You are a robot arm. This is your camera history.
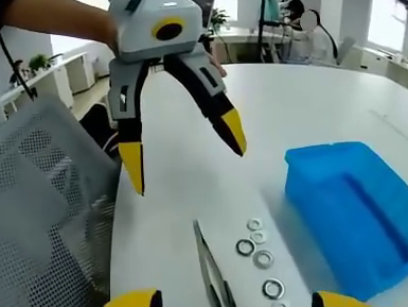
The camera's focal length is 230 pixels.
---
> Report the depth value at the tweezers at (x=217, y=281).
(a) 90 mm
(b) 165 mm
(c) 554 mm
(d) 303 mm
(b)
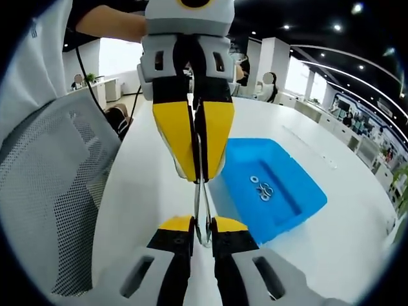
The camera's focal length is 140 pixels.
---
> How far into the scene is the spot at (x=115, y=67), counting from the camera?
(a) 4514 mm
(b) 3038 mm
(b)
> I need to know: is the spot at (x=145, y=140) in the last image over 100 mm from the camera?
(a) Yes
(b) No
(a)
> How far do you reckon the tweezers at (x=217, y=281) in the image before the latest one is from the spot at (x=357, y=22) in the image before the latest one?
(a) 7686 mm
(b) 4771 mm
(b)
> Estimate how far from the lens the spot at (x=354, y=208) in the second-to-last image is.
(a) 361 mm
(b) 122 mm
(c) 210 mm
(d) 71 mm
(c)
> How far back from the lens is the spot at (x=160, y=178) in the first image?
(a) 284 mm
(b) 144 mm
(a)
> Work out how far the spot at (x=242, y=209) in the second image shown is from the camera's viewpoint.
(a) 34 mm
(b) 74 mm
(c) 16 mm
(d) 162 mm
(d)
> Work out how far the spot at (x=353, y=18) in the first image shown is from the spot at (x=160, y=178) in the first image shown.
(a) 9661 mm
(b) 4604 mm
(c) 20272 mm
(b)
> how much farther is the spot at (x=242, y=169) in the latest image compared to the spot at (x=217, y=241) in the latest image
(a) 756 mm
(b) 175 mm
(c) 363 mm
(b)
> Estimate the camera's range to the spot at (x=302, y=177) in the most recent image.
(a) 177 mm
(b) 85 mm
(a)
